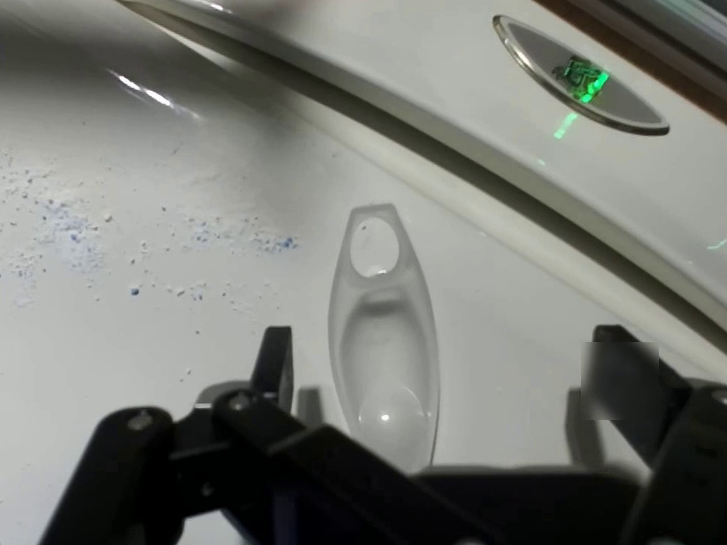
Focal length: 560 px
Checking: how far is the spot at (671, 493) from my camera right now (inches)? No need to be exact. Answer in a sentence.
I'd say 3 inches.
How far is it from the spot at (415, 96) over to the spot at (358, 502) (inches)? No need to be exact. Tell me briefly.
roughly 6 inches
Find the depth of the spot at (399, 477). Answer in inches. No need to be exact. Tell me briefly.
Around 3 inches.
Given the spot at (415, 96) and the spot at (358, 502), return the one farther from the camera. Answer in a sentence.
The farther one is the spot at (415, 96).
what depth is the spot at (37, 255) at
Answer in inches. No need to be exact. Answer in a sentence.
Its depth is about 7 inches.
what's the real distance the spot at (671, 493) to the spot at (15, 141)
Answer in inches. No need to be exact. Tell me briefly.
About 8 inches.
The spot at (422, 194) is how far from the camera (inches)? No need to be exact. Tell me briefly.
About 8 inches.
